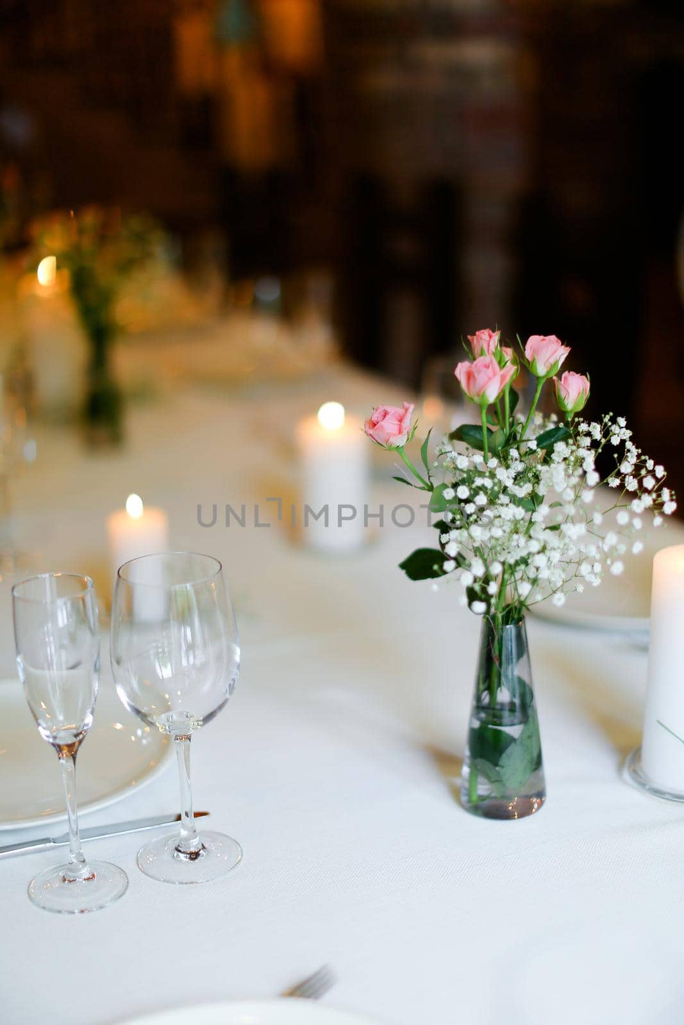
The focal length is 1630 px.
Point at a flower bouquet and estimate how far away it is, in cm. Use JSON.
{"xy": [521, 535], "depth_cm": 97.1}
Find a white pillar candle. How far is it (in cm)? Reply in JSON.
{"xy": [333, 479], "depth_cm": 148.8}
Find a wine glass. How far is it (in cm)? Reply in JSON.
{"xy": [65, 717], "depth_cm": 96.4}
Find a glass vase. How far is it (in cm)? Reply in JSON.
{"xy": [504, 729], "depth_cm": 101.3}
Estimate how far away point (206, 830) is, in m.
1.018
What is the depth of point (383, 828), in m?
1.017
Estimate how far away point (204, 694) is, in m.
0.980
